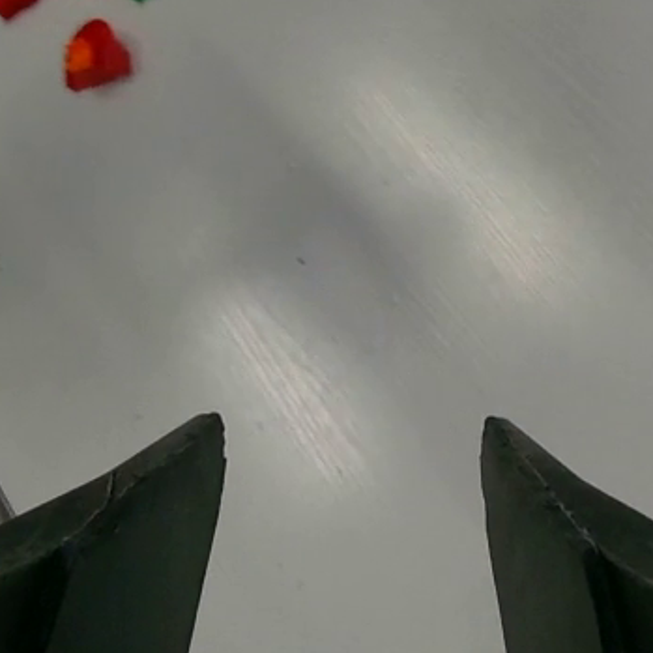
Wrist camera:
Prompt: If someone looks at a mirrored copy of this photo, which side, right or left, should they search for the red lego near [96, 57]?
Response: Right.

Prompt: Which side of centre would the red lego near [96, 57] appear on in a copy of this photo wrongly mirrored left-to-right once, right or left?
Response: Right.

